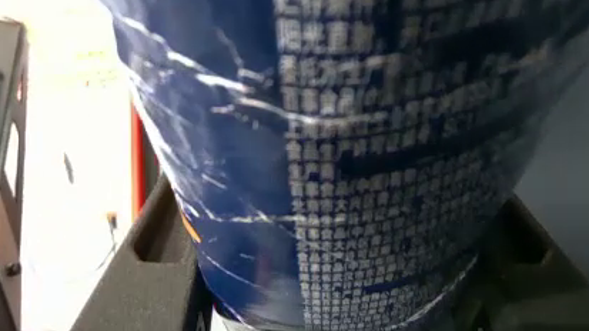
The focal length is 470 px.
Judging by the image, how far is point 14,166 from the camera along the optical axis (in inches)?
15.61

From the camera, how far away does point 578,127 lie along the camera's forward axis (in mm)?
230

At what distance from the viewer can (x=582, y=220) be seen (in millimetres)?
202

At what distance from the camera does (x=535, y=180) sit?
216 millimetres

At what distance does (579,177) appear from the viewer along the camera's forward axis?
8.42 inches

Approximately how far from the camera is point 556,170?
21.8 centimetres
